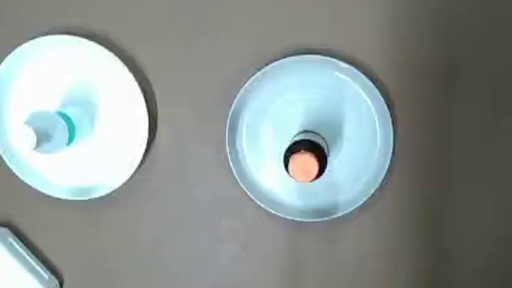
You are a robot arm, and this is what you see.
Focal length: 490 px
**In the real world, how wide is the gray plate near (256,181)?**
187 millimetres

**Set the gripper width for the white plate near (102,169): how wide is it?**
187 millimetres

**What's the distance from my viewpoint to the gray plate near (256,181)?**
560 millimetres

**Ranking the iodophor and the white plate near (102,169) by distance from the camera, which comes out farther?**
the white plate

